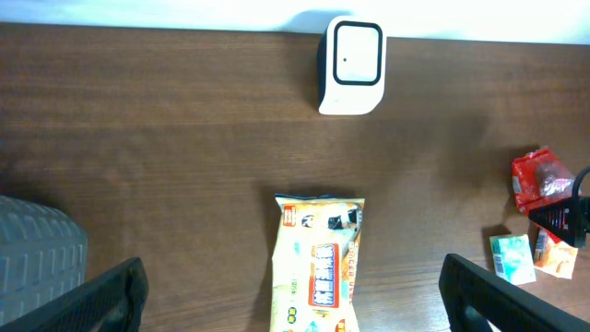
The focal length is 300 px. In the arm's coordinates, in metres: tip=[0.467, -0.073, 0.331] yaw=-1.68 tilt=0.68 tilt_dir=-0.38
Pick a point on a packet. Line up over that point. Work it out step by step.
Packet: at (318, 239)
Spot straight below the gripper: (244, 236)
Error right in the picture ≈ 0.102 m
Error up in the picture ≈ -0.004 m
Picture right, in the arm's axes = (cos(yaw), sin(yaw)) = (cos(-1.68), sin(-1.68)) = (-0.109, -0.994)
Picture up, in the arm's axes = (-sin(yaw), cos(yaw)) = (0.994, -0.109)
Move = error right × picture right + error up × picture up = 0.102 × (-0.109, -0.994) + (-0.004) × (0.994, -0.109) = (-0.015, -0.101) m
Goal = tip + move = (0.467, -0.073) + (-0.015, -0.101) = (0.452, -0.174) m
Distance to move = √((-0.015)² + (-0.101)²) = 0.102 m
Lined up already (within 0.02 m)? 0.102 ≥ 0.02, so no
